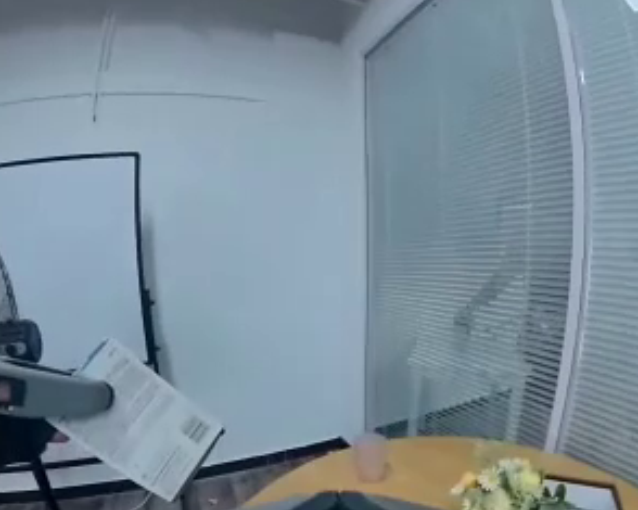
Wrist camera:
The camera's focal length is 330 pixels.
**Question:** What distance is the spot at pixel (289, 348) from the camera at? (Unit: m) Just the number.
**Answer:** 1.86

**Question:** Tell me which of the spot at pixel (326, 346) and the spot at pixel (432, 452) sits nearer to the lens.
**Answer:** spot at pixel (432, 452)

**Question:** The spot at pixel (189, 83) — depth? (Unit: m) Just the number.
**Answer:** 1.76

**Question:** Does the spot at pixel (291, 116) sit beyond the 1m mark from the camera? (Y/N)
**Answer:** Y

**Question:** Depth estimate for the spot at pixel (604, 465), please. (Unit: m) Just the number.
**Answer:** 0.57

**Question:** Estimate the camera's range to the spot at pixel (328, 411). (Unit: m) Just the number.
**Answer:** 1.92

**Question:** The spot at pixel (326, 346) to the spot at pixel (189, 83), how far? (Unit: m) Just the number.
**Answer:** 1.70

